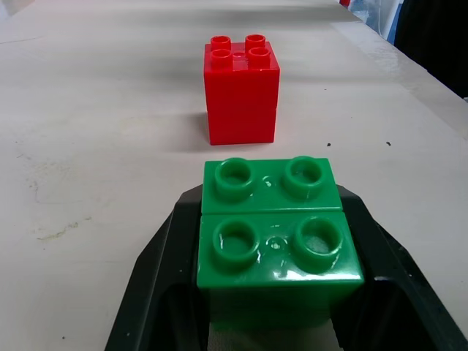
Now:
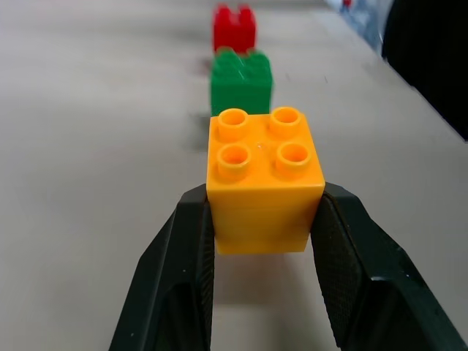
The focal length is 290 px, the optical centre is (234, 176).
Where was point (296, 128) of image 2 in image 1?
moved
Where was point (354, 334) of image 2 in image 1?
on the gripper
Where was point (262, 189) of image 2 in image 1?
moved
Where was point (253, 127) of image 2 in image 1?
moved
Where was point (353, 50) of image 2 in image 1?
[401, 76]
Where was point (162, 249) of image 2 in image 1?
on the gripper
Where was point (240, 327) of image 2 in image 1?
out of view
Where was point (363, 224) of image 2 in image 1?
on the gripper
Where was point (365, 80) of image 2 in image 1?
[441, 131]
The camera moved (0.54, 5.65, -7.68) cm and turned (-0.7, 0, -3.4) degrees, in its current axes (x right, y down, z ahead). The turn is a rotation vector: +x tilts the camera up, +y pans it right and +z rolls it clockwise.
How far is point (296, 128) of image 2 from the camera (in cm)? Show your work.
Same point in image 1: it moved, so can't triangulate
Depth: about 9.1 cm
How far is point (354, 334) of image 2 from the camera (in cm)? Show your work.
Same point in image 1: it moves with the camera, so can't triangulate
Depth: about 6.6 cm
